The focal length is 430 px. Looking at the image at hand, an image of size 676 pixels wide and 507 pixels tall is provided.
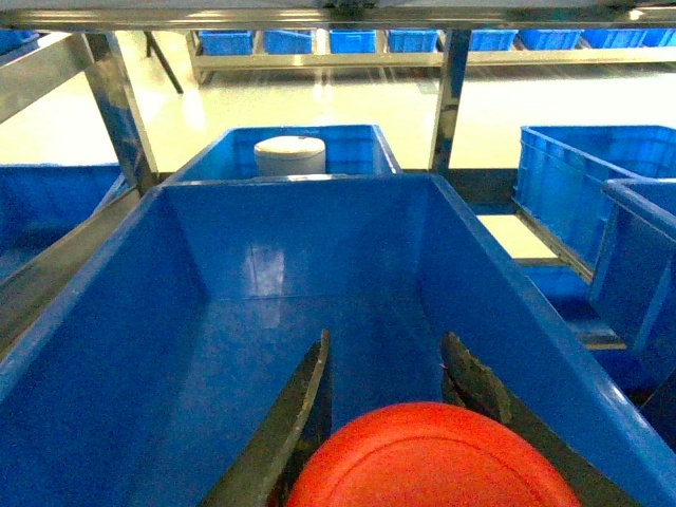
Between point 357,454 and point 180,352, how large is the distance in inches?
18.97

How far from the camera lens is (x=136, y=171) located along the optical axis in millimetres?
908

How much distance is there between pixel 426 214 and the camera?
54.4 cm

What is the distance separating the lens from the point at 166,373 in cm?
45.7

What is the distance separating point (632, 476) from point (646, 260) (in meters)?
0.35

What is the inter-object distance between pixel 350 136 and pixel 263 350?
56.3cm

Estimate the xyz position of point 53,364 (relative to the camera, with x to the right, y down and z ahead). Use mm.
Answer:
(-194, 67, 277)

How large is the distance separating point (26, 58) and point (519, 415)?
0.81 m

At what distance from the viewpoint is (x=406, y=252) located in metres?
0.57

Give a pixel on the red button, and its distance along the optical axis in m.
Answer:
(434,461), 0.060 m

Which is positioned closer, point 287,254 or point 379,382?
point 379,382

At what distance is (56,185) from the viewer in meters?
1.03

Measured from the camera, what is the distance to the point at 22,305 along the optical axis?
567 millimetres

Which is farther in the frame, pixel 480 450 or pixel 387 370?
pixel 387 370

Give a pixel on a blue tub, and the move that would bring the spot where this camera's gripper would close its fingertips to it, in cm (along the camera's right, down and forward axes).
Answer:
[95,317], offset (-20.9, 2.0, 23.5)

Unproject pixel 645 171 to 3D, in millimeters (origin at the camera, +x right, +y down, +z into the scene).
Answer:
(670, -207, 957)

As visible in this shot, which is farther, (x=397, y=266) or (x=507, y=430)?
(x=397, y=266)

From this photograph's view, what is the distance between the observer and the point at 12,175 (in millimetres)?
1014

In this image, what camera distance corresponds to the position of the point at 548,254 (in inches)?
33.17
